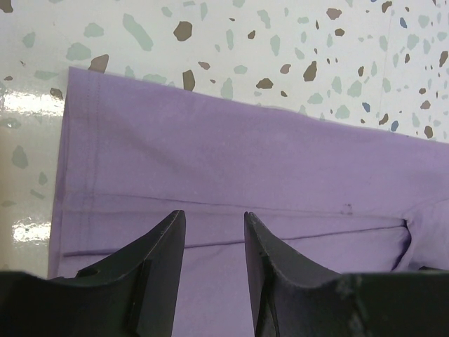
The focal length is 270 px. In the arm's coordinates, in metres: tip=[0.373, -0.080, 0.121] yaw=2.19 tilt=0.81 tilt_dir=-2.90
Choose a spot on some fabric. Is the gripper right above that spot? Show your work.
Fabric: at (356, 196)
Going straight down, the gripper lands at: (175, 186)
Offset right in the image ≈ 0.225 m
Offset up in the image ≈ -0.026 m
Image right, in the arm's axes = (cos(yaw), sin(yaw)) = (cos(2.19), sin(2.19)) = (-0.580, 0.814)
Image up, in the arm's axes = (-sin(yaw), cos(yaw)) = (-0.814, -0.580)
Move = offset right × image right + offset up × image up = 0.225 × (-0.580, 0.814) + (-0.026) × (-0.814, -0.580) = (-0.109, 0.198) m
Target = tip + move = (0.373, -0.080) + (-0.109, 0.198) = (0.264, 0.118) m
Distance to move = √((-0.109)² + 0.198²) = 0.226 m
Lined up (within 0.02 m)? 0.226 ≥ 0.02, so no
